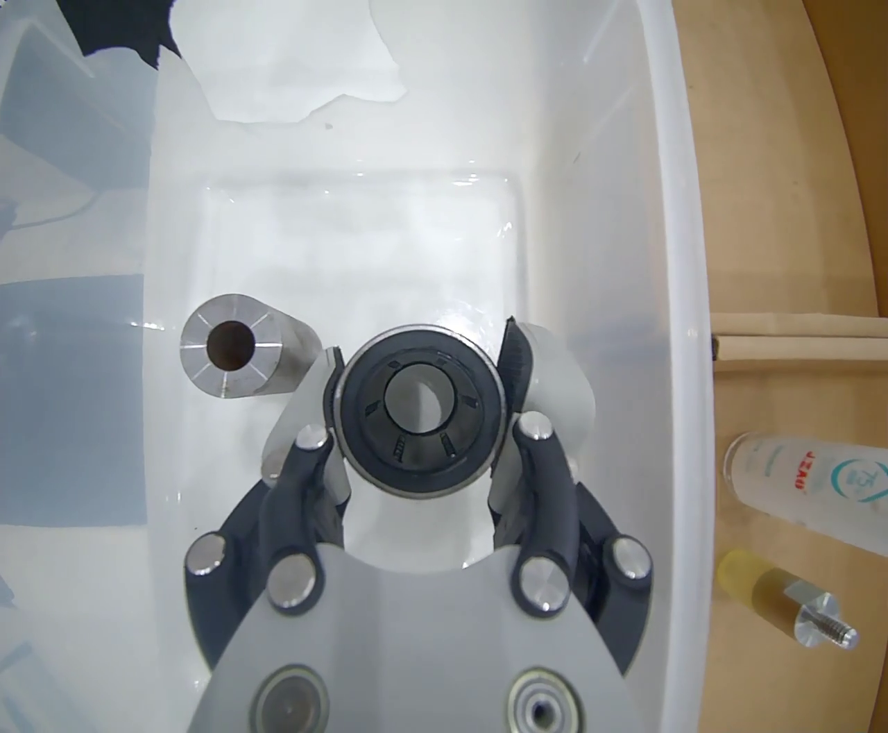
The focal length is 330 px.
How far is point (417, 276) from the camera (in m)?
0.173
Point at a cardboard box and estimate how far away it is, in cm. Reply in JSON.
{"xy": [764, 173], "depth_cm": 17.3}
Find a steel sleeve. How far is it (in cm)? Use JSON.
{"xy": [232, 353], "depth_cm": 12.4}
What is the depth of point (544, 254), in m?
0.162
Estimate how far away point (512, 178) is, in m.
0.173
